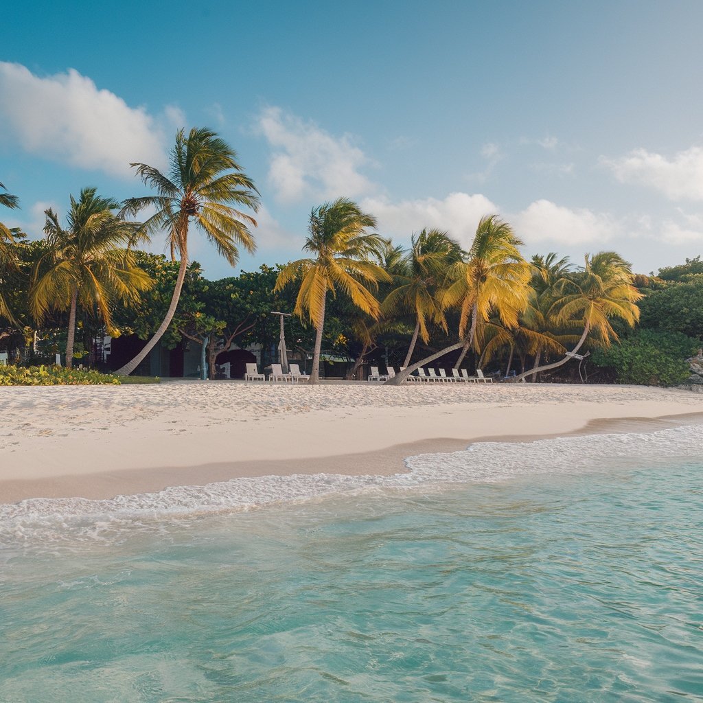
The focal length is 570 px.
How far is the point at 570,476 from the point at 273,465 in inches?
144

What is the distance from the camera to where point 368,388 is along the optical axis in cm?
1491

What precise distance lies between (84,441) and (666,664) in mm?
6749

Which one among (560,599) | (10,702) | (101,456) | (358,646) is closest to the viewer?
(10,702)

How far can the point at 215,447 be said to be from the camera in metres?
7.61

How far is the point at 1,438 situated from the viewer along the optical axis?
23.5 feet

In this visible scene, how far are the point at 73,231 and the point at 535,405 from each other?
15577mm

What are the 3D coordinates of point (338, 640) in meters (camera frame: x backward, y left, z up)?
(-2.86, 0.06, -1.44)

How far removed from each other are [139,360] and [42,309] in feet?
12.7

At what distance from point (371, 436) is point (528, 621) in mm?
6118

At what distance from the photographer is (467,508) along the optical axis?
211 inches

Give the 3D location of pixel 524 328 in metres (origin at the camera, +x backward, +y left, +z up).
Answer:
(-26.59, -8.03, 1.07)

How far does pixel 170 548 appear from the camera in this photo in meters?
4.14

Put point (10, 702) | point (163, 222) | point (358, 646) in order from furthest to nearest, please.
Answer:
point (163, 222)
point (358, 646)
point (10, 702)

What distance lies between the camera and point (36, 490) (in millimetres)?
5523

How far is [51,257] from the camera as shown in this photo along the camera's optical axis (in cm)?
1958

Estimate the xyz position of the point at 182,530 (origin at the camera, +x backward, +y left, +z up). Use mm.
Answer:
(-4613, 1360, -1438)

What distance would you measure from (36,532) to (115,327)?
18572 mm

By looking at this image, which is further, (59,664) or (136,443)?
(136,443)

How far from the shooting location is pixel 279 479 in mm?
6363

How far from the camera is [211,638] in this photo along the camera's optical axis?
2832 millimetres

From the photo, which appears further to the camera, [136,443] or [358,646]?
[136,443]

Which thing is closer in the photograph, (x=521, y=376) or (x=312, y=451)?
(x=312, y=451)
